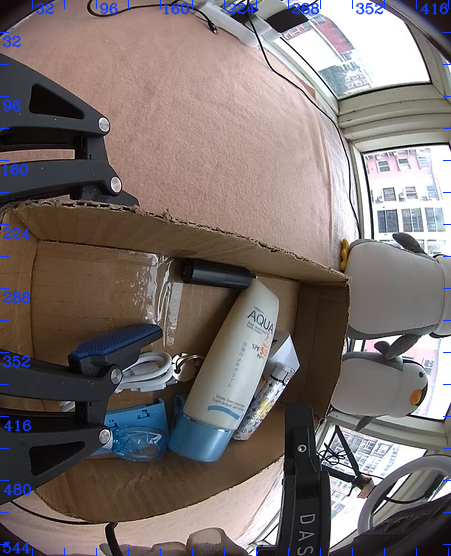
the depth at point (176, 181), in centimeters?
14
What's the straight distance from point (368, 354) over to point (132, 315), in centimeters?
40
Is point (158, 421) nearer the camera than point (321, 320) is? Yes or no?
yes
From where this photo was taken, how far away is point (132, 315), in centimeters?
12
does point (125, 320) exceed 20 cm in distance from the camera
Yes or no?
no
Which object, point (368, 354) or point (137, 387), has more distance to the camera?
point (368, 354)
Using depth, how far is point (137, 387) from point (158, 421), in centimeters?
4
